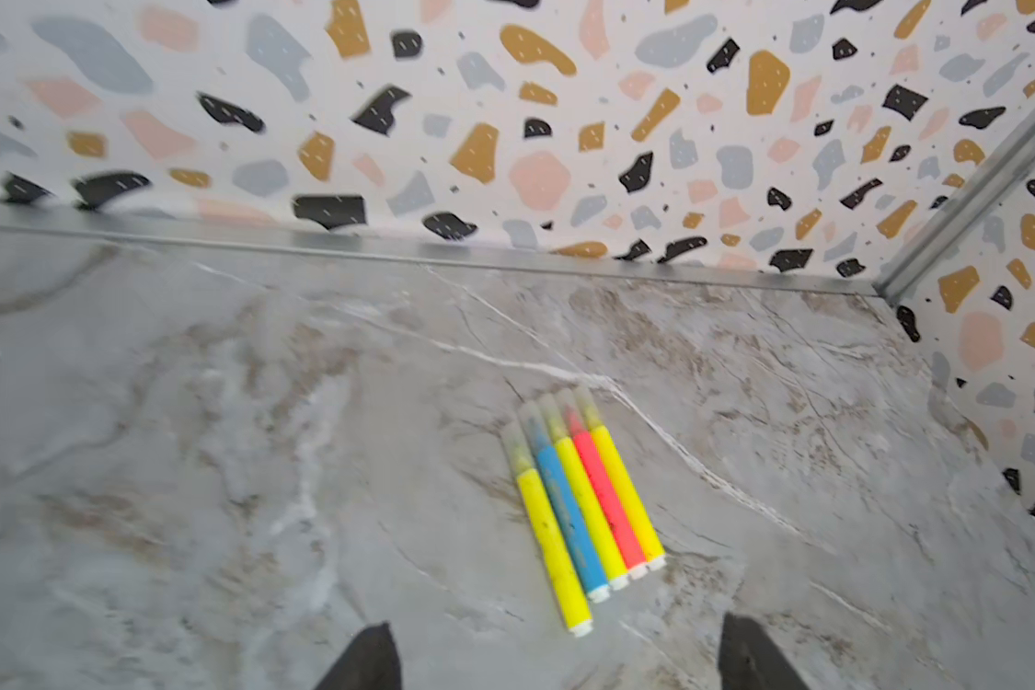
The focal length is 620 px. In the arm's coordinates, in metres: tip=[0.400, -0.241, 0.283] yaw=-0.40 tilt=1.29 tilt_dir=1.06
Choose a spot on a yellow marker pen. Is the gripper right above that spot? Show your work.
Yellow marker pen: pixel (566, 585)
Where the gripper would land: below the picture
Offset right in the picture ≈ 0.098 m
Offset up in the picture ≈ 0.130 m
Picture right, in the arm's axes = (cos(yaw), sin(yaw)) = (cos(-0.40), sin(-0.40)) = (0.921, -0.389)
Picture up, in the arm's axes = (-sin(yaw), cos(yaw)) = (0.389, 0.921)
Move = offset right × picture right + offset up × picture up = 0.098 × (0.921, -0.389) + 0.130 × (0.389, 0.921) = (0.141, 0.082) m
New position = tip + move = (0.400, -0.241) + (0.141, 0.082) = (0.541, -0.159) m
Length of the move = √(0.141² + 0.082²) = 0.163 m
Lined up (within 0.02 m)? 0.163 ≥ 0.02, so no
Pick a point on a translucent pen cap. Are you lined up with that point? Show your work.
Translucent pen cap: pixel (516, 451)
Where the gripper would land: below the picture
Offset right in the picture ≈ 0.064 m
Offset up in the picture ≈ 0.216 m
Picture right, in the arm's axes = (cos(yaw), sin(yaw)) = (cos(-0.40), sin(-0.40)) = (0.921, -0.389)
Picture up, in the arm's axes = (-sin(yaw), cos(yaw)) = (0.389, 0.921)
Move = offset right × picture right + offset up × picture up = 0.064 × (0.921, -0.389) + 0.216 × (0.389, 0.921) = (0.143, 0.174) m
New position = tip + move = (0.400, -0.241) + (0.143, 0.174) = (0.543, -0.067) m
Length of the move = √(0.143² + 0.174²) = 0.225 m
Lined up (within 0.02 m)? 0.225 ≥ 0.02, so no
